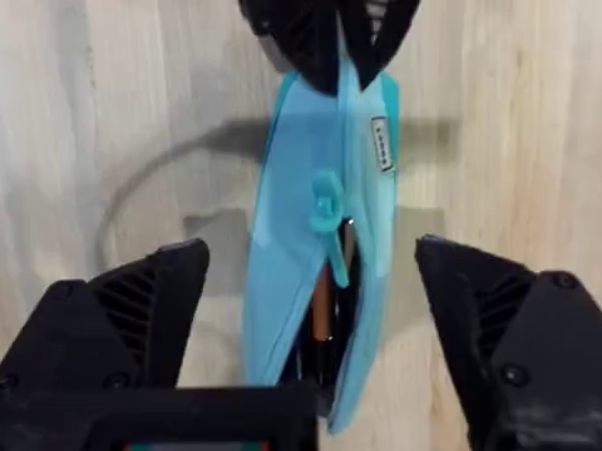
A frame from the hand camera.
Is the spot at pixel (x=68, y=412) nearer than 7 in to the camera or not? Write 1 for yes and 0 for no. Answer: 1
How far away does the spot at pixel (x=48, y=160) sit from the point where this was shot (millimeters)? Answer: 312
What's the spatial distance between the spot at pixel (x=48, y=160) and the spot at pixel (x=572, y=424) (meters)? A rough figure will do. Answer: 0.33
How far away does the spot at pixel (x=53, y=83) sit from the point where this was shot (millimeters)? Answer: 301
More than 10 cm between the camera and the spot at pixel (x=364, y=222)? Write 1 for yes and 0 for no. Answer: 1
